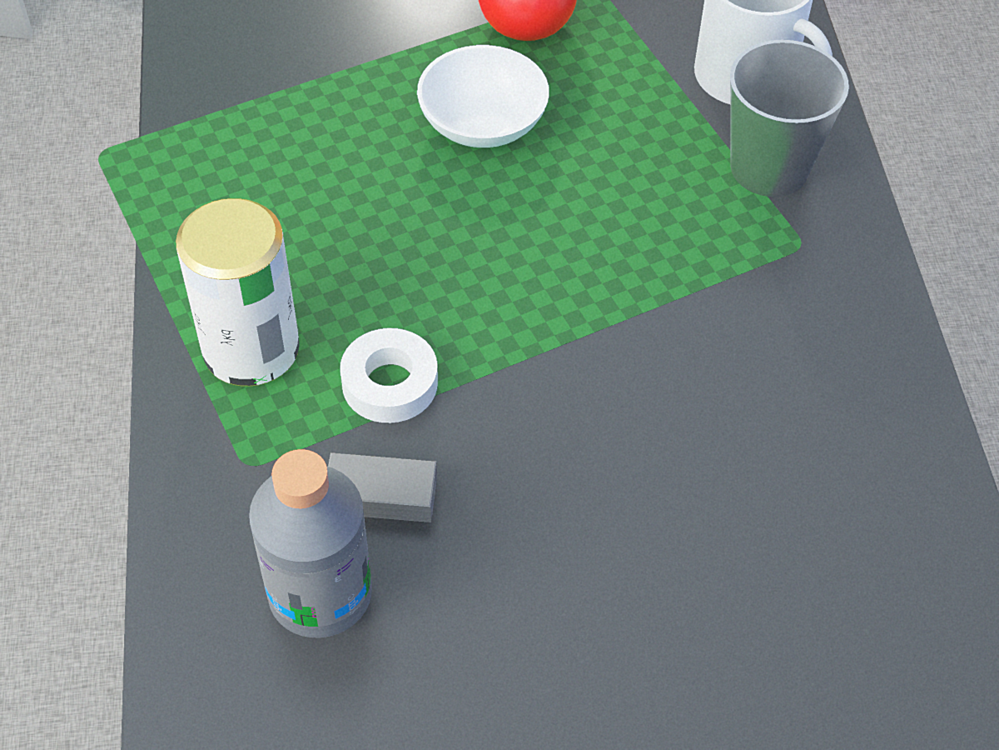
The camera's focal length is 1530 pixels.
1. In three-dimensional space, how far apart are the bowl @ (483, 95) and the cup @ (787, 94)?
233mm
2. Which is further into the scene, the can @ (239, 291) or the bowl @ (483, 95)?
the bowl
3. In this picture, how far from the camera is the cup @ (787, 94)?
1141mm
